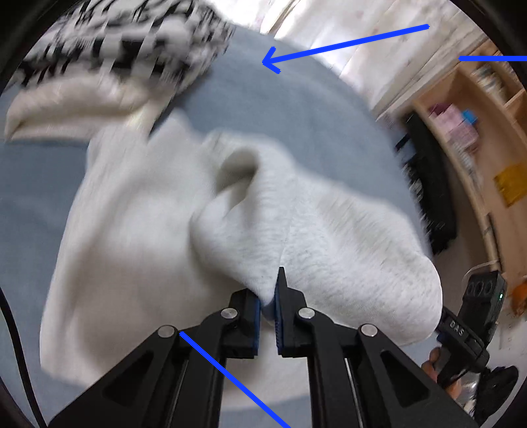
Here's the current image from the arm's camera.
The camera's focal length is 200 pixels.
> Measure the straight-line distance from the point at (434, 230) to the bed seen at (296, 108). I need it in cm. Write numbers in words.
ninety centimetres
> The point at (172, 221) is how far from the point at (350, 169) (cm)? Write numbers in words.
forty centimetres
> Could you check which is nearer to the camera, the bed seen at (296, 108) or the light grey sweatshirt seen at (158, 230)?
the light grey sweatshirt
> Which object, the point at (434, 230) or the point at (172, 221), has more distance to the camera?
the point at (434, 230)
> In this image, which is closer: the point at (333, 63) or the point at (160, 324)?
the point at (160, 324)
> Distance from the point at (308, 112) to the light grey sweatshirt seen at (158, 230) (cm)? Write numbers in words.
forty-three centimetres
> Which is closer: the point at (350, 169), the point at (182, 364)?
the point at (182, 364)
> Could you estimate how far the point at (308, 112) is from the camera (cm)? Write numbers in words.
forty-two centimetres
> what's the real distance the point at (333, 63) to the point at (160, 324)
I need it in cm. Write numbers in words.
one hundred thirty-two centimetres
